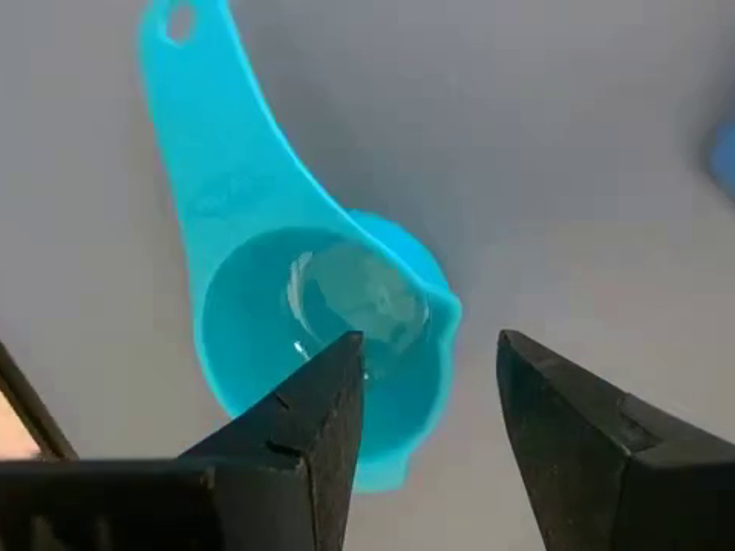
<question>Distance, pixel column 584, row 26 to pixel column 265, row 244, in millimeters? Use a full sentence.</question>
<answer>The vector from pixel column 584, row 26 to pixel column 265, row 244 has a length of 100 mm.</answer>
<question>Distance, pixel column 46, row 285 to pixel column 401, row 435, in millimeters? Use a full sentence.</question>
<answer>The vector from pixel column 46, row 285 to pixel column 401, row 435 has a length of 181 mm.</answer>
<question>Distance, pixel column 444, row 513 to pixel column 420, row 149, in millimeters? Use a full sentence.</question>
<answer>The vector from pixel column 444, row 513 to pixel column 420, row 149 has a length of 140 mm.</answer>
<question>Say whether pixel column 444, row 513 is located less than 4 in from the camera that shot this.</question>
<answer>no</answer>
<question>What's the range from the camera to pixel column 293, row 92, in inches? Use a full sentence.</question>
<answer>Pixel column 293, row 92 has a depth from the camera of 6.2 in.</answer>
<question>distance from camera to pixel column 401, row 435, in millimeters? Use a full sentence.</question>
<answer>From the lens, pixel column 401, row 435 is about 133 mm away.</answer>
